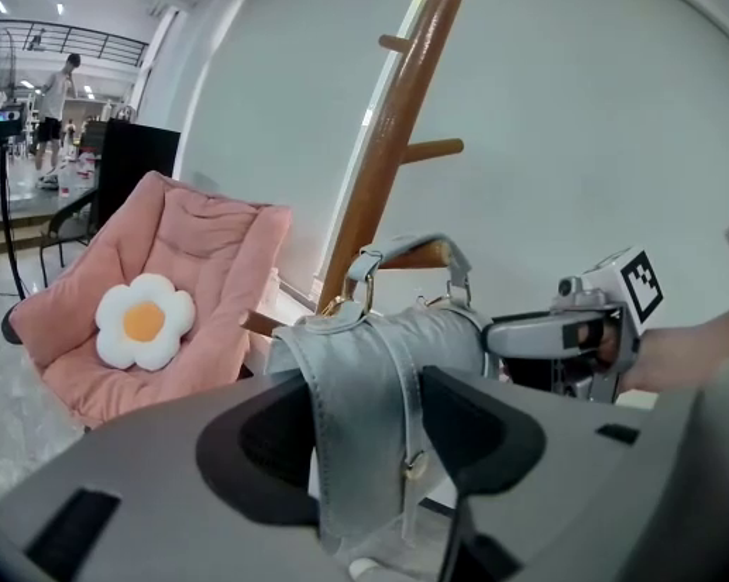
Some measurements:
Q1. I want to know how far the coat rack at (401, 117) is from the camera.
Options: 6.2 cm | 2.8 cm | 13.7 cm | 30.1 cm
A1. 13.7 cm

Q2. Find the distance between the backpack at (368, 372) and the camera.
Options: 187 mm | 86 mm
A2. 86 mm

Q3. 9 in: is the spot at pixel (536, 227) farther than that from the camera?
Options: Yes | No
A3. Yes

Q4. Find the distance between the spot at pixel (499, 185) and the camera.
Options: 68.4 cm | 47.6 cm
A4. 47.6 cm

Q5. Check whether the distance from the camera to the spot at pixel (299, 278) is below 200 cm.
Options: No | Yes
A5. Yes

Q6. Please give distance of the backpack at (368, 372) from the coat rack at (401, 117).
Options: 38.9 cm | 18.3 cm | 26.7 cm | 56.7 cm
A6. 18.3 cm

